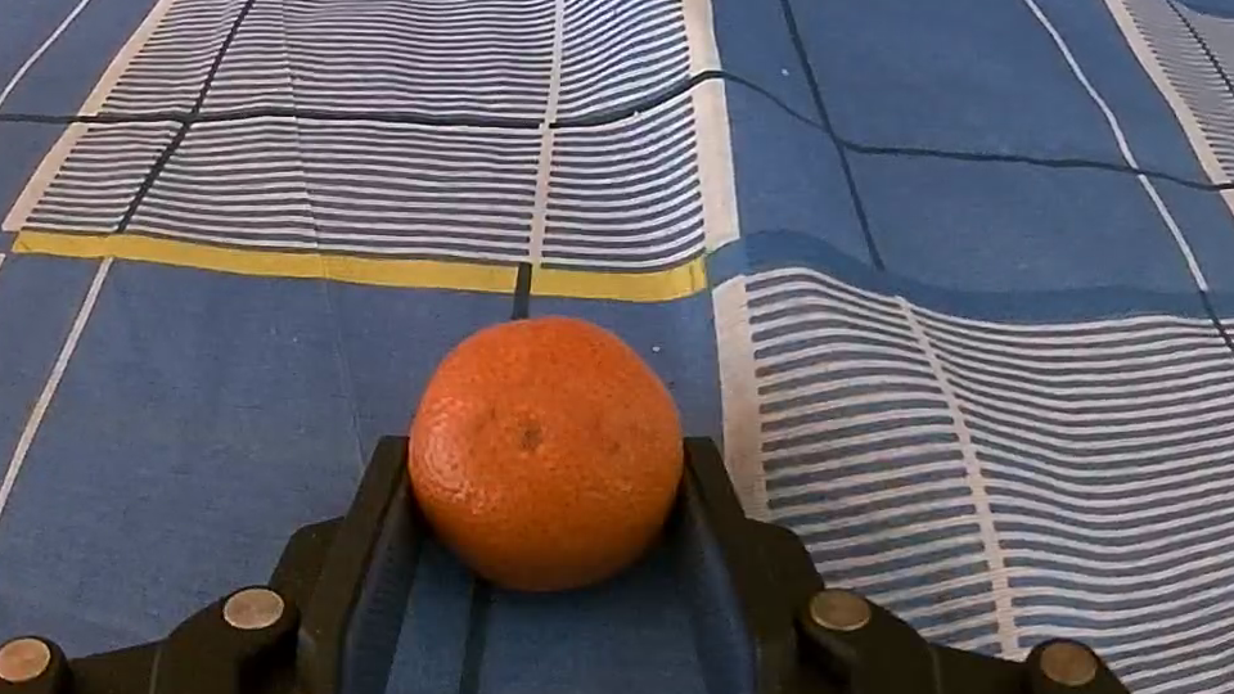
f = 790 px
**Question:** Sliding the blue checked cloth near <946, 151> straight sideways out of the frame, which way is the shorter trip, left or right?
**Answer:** Right.

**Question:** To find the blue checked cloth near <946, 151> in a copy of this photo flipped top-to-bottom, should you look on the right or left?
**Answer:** Right.

